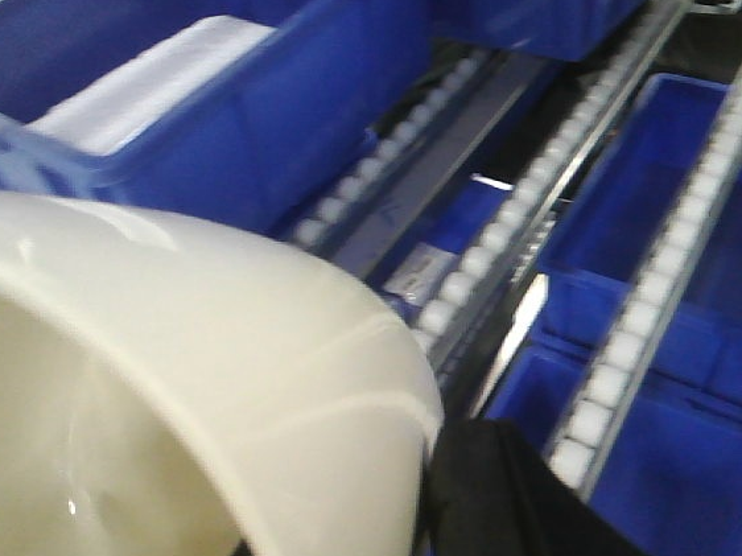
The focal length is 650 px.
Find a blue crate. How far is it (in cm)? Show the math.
Position in the image: (559, 27)
Opposite edges: (435, 27), (614, 27)
Apparent size = 614 - 435 = 179 px
Actual size ≈ 19.7 cm
Depth = focal length × actual size / apparent size = 650 × 19.7 / 179 = 71.5 cm
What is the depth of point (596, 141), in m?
0.702
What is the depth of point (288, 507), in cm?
7.6
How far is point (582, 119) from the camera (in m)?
0.689
